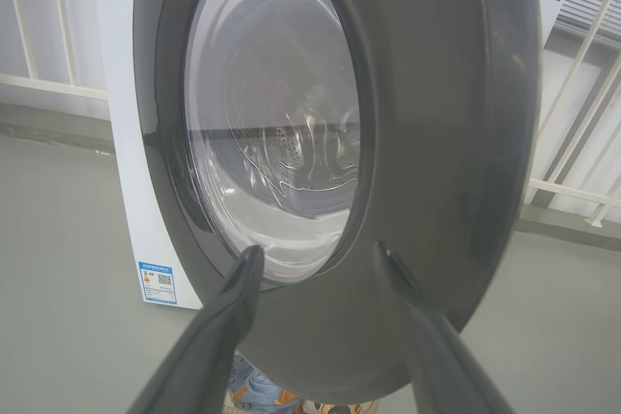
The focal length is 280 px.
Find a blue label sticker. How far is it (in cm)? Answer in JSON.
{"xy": [156, 275], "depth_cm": 57.2}
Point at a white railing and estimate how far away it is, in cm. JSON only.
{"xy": [606, 199], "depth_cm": 140.8}
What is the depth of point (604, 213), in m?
1.452
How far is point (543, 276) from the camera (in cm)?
108.8
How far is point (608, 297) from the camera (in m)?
1.042
